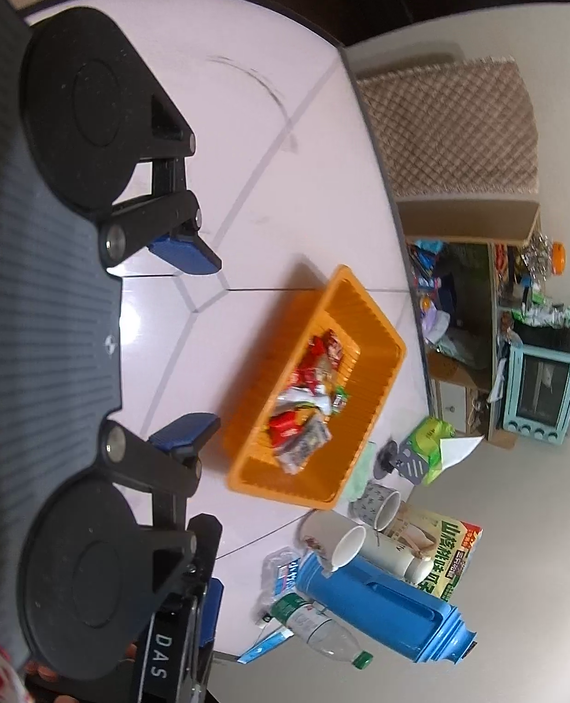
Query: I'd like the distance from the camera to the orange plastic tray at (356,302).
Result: 42.6 cm
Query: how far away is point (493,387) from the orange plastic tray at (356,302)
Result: 93.9 cm
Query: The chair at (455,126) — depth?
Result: 78.4 cm
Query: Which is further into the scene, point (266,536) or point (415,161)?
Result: point (415,161)
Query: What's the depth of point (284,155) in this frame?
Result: 37.2 cm
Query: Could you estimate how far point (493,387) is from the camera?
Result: 107.0 cm
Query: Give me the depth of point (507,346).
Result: 105.5 cm
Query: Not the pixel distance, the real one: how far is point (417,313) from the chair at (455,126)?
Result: 66.2 cm
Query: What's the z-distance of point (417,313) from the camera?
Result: 65.4 cm
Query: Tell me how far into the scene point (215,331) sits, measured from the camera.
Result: 36.6 cm
